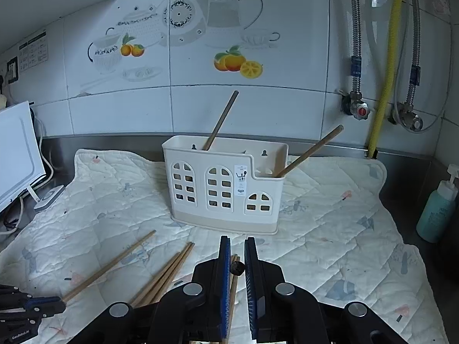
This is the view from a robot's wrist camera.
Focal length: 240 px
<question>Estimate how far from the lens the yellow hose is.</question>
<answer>44.8 cm</answer>
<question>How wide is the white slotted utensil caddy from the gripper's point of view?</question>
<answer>18.7 cm</answer>
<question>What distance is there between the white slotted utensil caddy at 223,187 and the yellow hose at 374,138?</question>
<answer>35.1 cm</answer>
